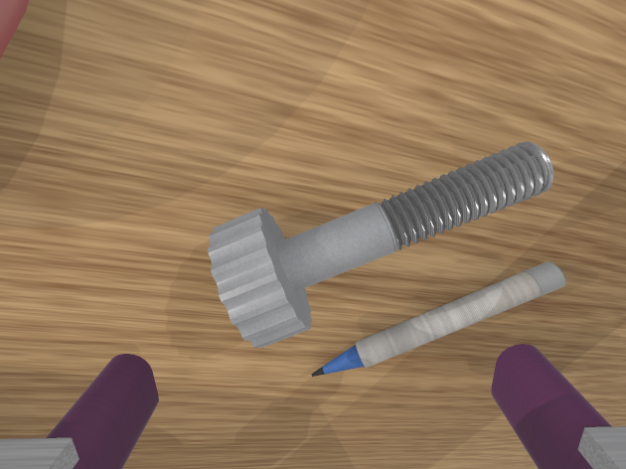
[request] What depth would a depth sensor at the camera report for the marker located at [449, 318] (millimetres)? Roughly is fine.
[reply] 137mm.
[request] What's the z-distance of the spot at pixel [35, 235] from the camera (millimetres)? Roughly is fine.
[reply] 102mm.
[request] Checking: how far is the bolt located at [356, 239] from the marker located at [449, 318] (millimetres)? Roughly is fine.
[reply] 73mm.
[request] I want the one farther from the camera, the spot at pixel [619, 377] or the spot at pixel [113, 220].
[reply] The spot at pixel [619, 377].
[request] what depth is the bolt located at [356, 239] at
Measure in millimetres. Roughly is fine.
[reply] 90mm.
[request] Not the pixel distance, the real one: how far is the spot at pixel [113, 220] from the spot at pixel [35, 235] (millimetres)? Roughly is fine.
[reply] 24mm.
